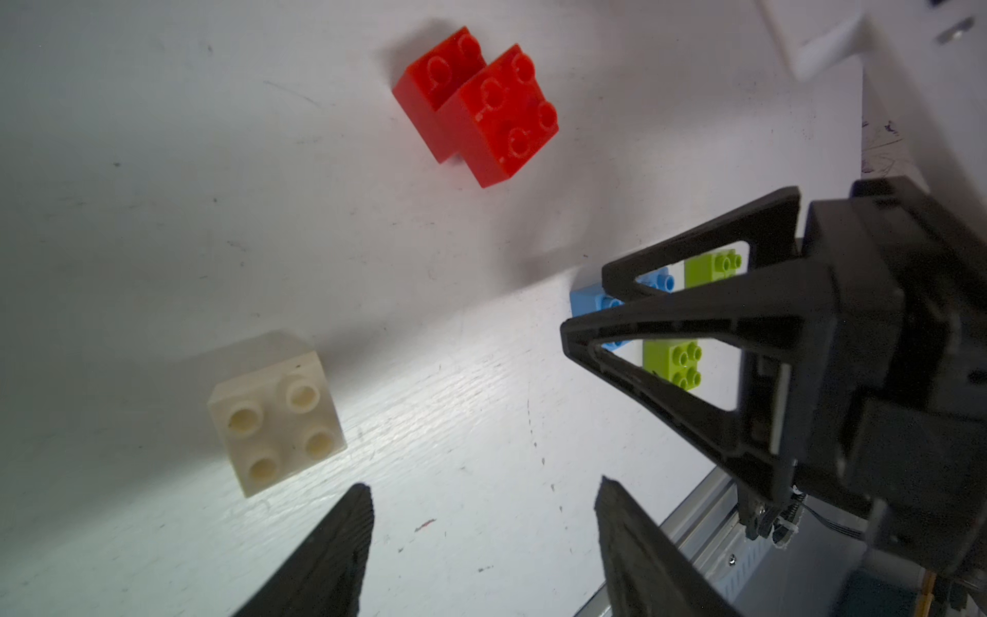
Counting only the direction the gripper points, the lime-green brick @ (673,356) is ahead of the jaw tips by 11.9 cm.
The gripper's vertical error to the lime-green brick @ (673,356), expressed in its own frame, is 3.8 cm down.
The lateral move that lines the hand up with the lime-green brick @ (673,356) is 11.7 cm right.
